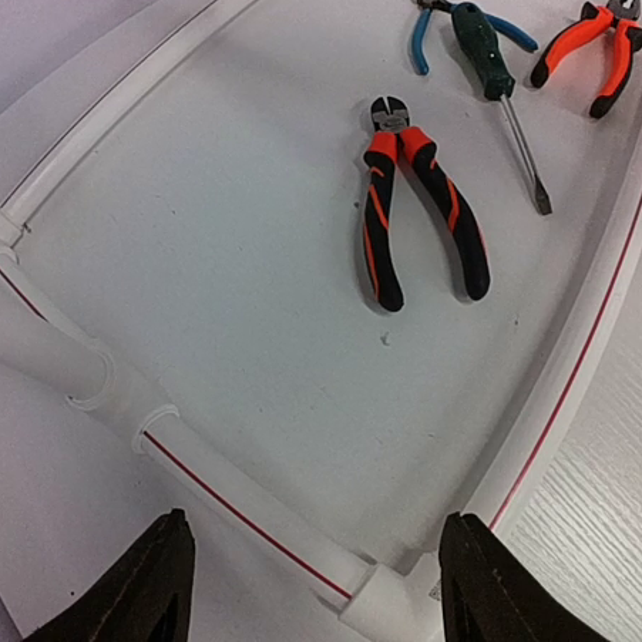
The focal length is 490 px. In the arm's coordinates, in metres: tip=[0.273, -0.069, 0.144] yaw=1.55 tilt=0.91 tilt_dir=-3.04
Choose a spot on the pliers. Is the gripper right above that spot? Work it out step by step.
Pliers: pixel (397, 144)
Where the gripper would land: (363, 528)
Gap right in the picture ≈ 0.030 m
Gap up in the picture ≈ 0.225 m
Picture right, in the arm's axes = (cos(yaw), sin(yaw)) = (cos(1.55), sin(1.55)) = (0.021, 1.000)
Picture up, in the arm's axes = (-sin(yaw), cos(yaw)) = (-1.000, 0.021)
Move = gap right × picture right + gap up × picture up = 0.030 × (0.021, 1.000) + 0.225 × (-1.000, 0.021) = (-0.224, 0.035) m
New position = tip + move = (0.273, -0.069) + (-0.224, 0.035) = (0.049, -0.034) m
Distance to move = √((-0.224)² + 0.035²) = 0.227 m
Lined up (within 0.02 m)? 0.227 ≥ 0.02, so no
